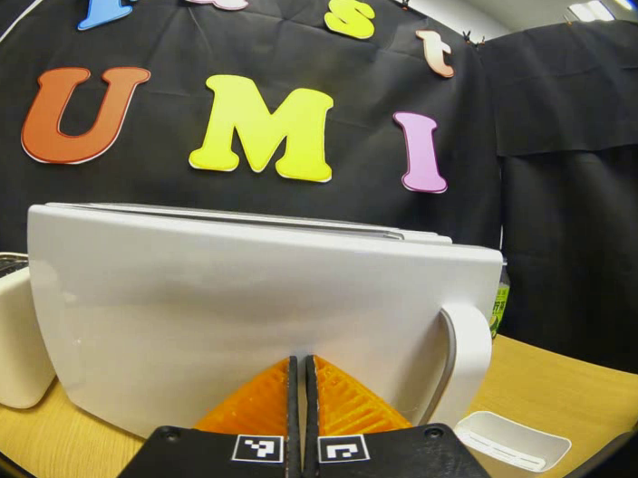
Operator: Need the farther of the point at (119, 51) and the point at (521, 241) from the camera.
Robot: The point at (521, 241).
Operator: How far does the camera sit from the point at (287, 367)? I need it in cm.
Robot: 12.6 centimetres.
Operator: From the camera's point of view, which is nearer: the point at (77, 234) or the point at (332, 20)?
Robot: The point at (77, 234).
